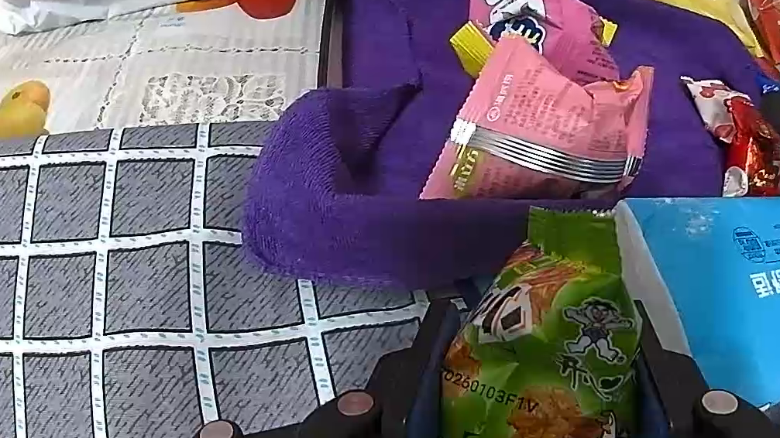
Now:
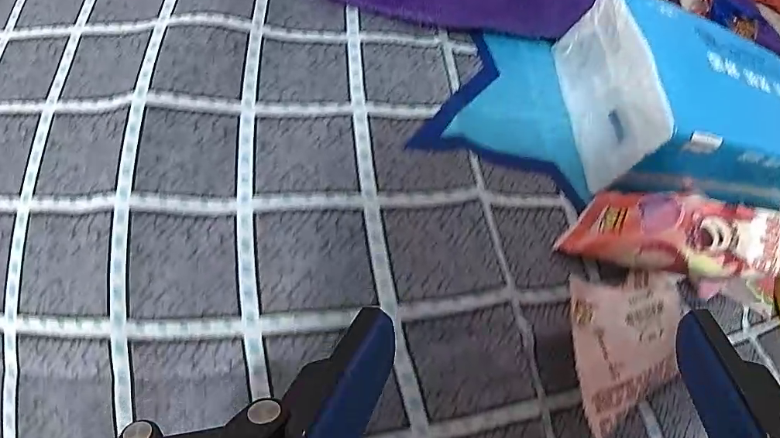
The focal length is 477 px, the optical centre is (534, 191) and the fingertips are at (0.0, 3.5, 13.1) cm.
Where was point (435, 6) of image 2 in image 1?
[399, 268]
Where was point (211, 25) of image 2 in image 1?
[150, 345]
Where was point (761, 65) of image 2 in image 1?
out of view
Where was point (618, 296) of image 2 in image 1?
out of view
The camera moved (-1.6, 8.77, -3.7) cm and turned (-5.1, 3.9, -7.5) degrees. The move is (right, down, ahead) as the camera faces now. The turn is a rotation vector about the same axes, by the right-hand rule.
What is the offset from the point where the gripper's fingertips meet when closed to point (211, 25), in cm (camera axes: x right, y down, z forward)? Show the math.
Same point in image 1: (150, 345)
Lens distortion: too large to triangulate
Depth ~ 14.7 cm
Right of the camera ~ -12.7 cm
Down from the camera ~ -6.5 cm
From the fingertips = (right, down, depth) - fingertips = (-12.7, -6.5, 14.7) - (0.0, 3.5, 13.1) = (-12.7, -10.0, 1.6) cm
Between the fingers? no
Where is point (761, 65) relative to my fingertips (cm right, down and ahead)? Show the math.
Same point in image 1: out of view, so can't triangulate
Depth ~ 23.2 cm
Right of the camera ~ 12.3 cm
Down from the camera ~ -6.8 cm
From the fingertips = (right, down, depth) - fingertips = (12.3, -6.8, 23.2) - (0.0, 3.5, 13.1) = (12.3, -10.3, 10.1) cm
Between the fingers? no
